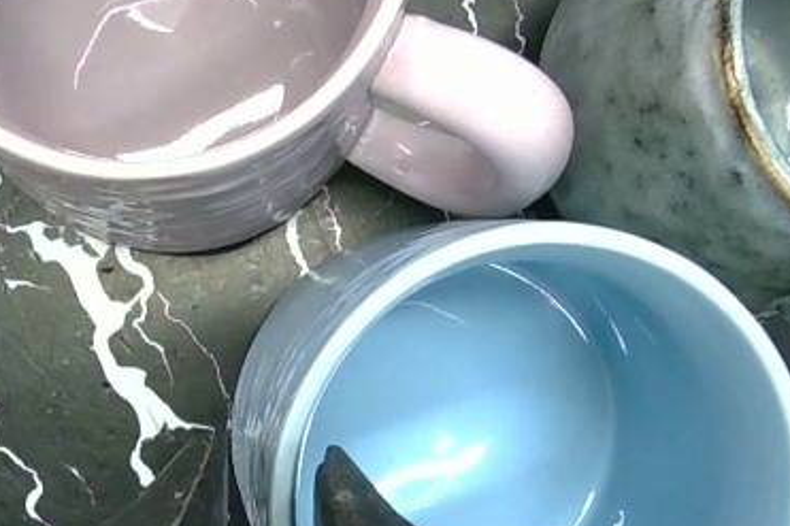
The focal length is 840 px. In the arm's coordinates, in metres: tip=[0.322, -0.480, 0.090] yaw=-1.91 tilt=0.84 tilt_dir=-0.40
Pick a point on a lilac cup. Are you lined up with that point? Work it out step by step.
Lilac cup: at (126, 28)
Where the gripper would land if lowered straight down: (268, 456)
Offset right in the picture ≈ -0.033 m
Offset up in the picture ≈ 0.096 m
Picture right, in the arm's axes = (cos(yaw), sin(yaw)) = (cos(-1.91), sin(-1.91)) = (-0.333, -0.943)
Picture up, in the arm's axes = (-sin(yaw), cos(yaw)) = (0.943, -0.333)
Move = offset right × picture right + offset up × picture up = -0.033 × (-0.333, -0.943) + 0.096 × (0.943, -0.333) = (0.102, -0.001) m
Target = tip + move = (0.322, -0.480) + (0.102, -0.001) = (0.424, -0.481) m
Length of the move = √(0.102² + (-0.001)²) = 0.102 m
Lined up (within 0.02 m)? 0.102 ≥ 0.02, so no
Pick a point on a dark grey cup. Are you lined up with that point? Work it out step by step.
Dark grey cup: at (782, 45)
Where the gripper would land if lowered straight down: (268, 456)
Offset right in the picture ≈ 0.127 m
Offset up in the picture ≈ 0.093 m
Picture right, in the arm's axes = (cos(yaw), sin(yaw)) = (cos(-1.91), sin(-1.91)) = (-0.333, -0.943)
Picture up, in the arm's axes = (-sin(yaw), cos(yaw)) = (0.943, -0.333)
Move = offset right × picture right + offset up × picture up = 0.127 × (-0.333, -0.943) + 0.093 × (0.943, -0.333) = (0.045, -0.151) m
Target = tip + move = (0.322, -0.480) + (0.045, -0.151) = (0.367, -0.631) m
Length of the move = √(0.045² + (-0.151)²) = 0.158 m
Lined up (within 0.02 m)? 0.158 ≥ 0.02, so no
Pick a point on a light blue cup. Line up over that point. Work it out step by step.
Light blue cup: at (550, 429)
Where the gripper would land if lowered straight down: (268, 456)
Offset right in the picture ≈ 0.070 m
Offset up in the picture ≈ -0.001 m
Picture right, in the arm's axes = (cos(yaw), sin(yaw)) = (cos(-1.91), sin(-1.91)) = (-0.333, -0.943)
Picture up, in the arm's axes = (-sin(yaw), cos(yaw)) = (0.943, -0.333)
Move = offset right × picture right + offset up × picture up = 0.070 × (-0.333, -0.943) + (-0.001) × (0.943, -0.333) = (-0.024, -0.066) m
Target = tip + move = (0.322, -0.480) + (-0.024, -0.066) = (0.298, -0.546) m
Length of the move = √((-0.024)² + (-0.066)²) = 0.070 m
Lined up already (within 0.02 m)? 0.070 ≥ 0.02, so no
